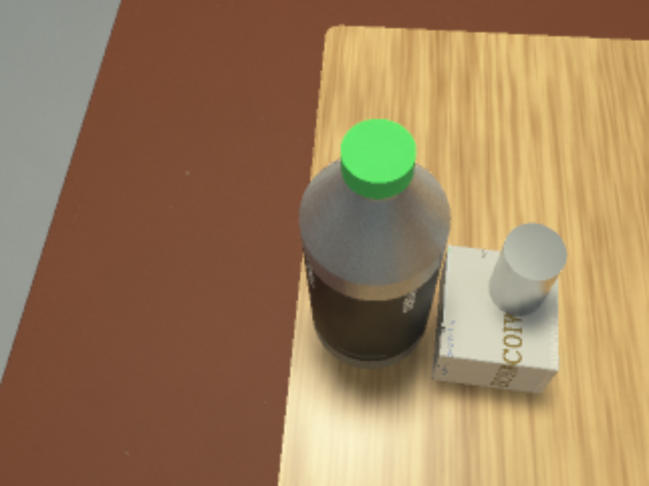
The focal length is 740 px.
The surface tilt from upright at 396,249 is 31 degrees.
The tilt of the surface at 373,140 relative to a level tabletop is 0 degrees.
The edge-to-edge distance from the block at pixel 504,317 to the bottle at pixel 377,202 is 5 mm.
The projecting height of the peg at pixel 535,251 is 49 mm.
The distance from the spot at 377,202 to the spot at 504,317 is 135 mm.
